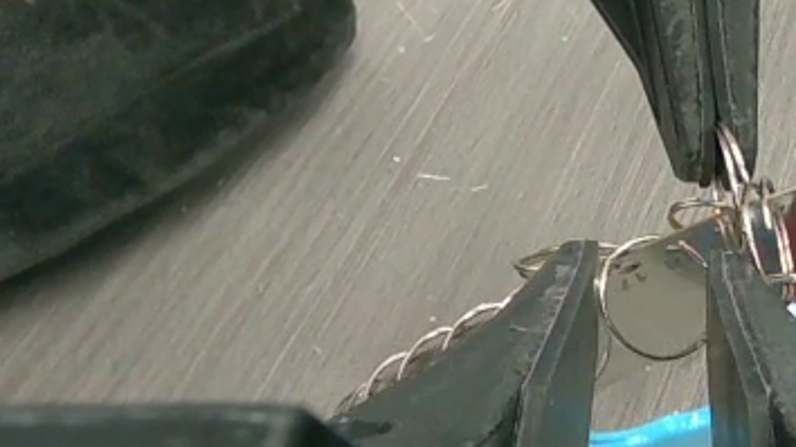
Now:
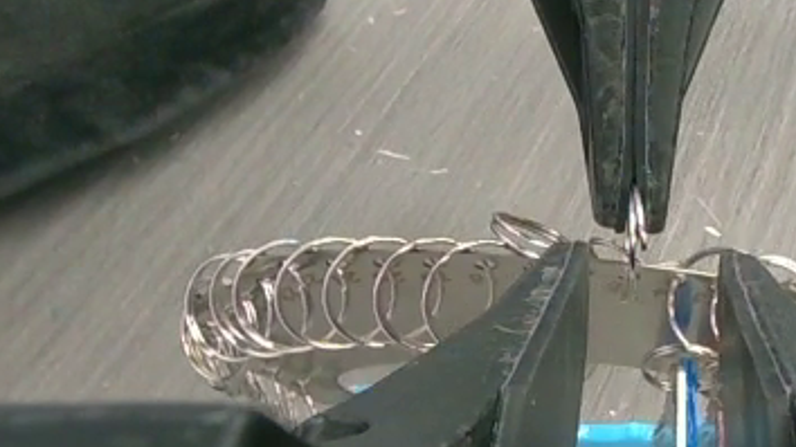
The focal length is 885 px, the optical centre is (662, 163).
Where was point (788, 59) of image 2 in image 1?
out of view
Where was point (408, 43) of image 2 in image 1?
[439, 67]
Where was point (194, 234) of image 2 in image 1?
[244, 274]
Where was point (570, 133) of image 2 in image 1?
[609, 133]
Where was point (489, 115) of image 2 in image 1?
[524, 127]
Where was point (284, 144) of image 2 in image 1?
[325, 178]
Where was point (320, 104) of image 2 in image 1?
[357, 135]
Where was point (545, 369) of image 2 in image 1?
on the gripper
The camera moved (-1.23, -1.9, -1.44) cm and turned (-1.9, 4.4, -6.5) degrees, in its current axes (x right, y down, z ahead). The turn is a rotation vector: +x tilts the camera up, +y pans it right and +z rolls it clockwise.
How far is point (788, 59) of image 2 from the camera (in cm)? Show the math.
In image 1: out of view, so can't triangulate
Estimated depth ≈ 54.2 cm
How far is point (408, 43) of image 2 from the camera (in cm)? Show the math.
In image 1: (439, 67)
Lens distortion: small
Without the rotation = (439, 67) rotated by (1.9, -4.4, 6.5) degrees = (379, 5)
Shift in y = 5 − 43 = -38 px
Pixels from centre = 5 − 163 = -158 px
Depth = (focal length × move down − pixels from centre × move ahead) ÷ shift = (885 × (-1.9) − (-158) × (-1.44)) ÷ (-38) = (-1681.5 − 227.52) ÷ (-38) = -1909.02 ÷ (-38) = 50.2 cm
